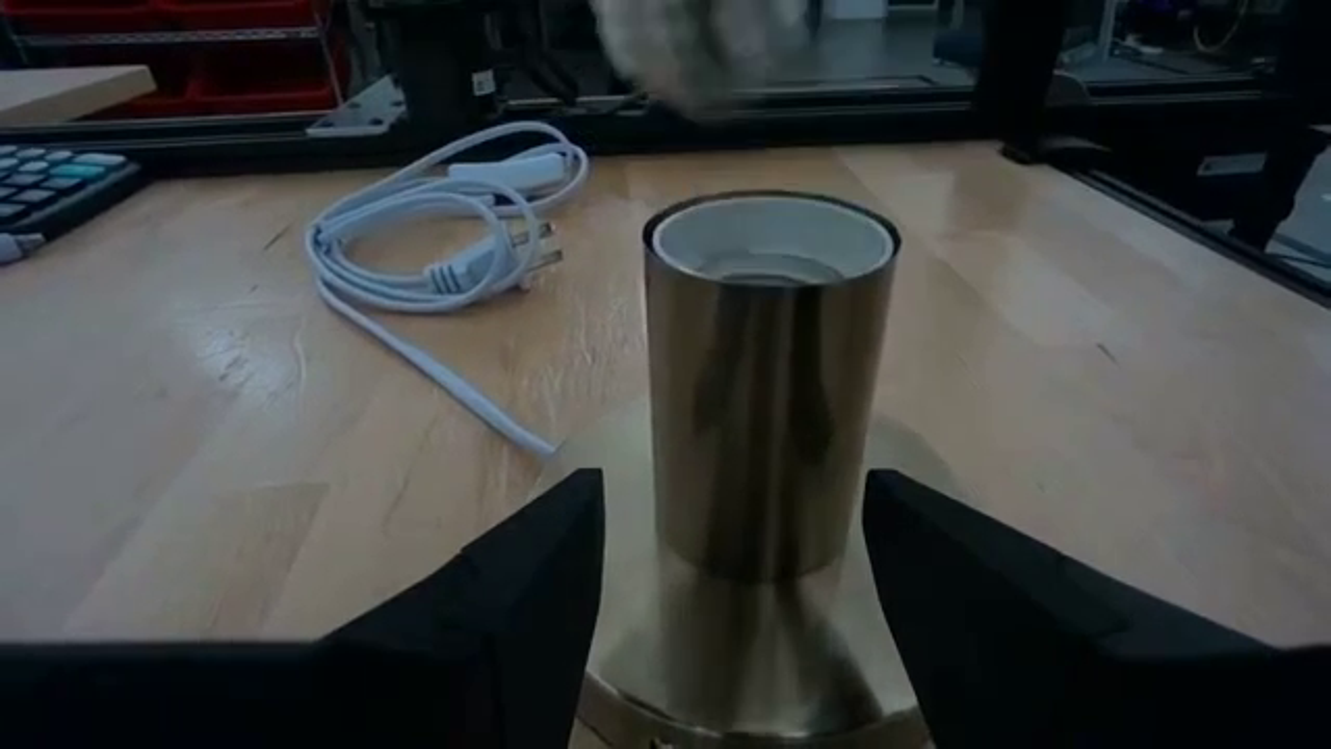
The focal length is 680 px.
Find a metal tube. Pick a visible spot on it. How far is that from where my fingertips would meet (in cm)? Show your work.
Where the fingertips would meet: pixel (733, 497), depth ~ 11.0 cm
Metal tube: pixel (737, 356), depth ~ 10.3 cm
Ahead = object depth - fingertip depth = 10.3 - 11.0 = -0.7 cm
Right of the fingertips ~ 0.0 cm
Down from the fingertips ~ -2.3 cm
Distance = sqrt(ahead**2 + right**2 + down**2) = sqrt((-0.7)**2 + 0.0**2 + (-2.3)**2) = 2.4 cm
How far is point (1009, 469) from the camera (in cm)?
17.3
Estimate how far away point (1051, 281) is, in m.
0.26
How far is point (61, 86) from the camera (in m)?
0.69
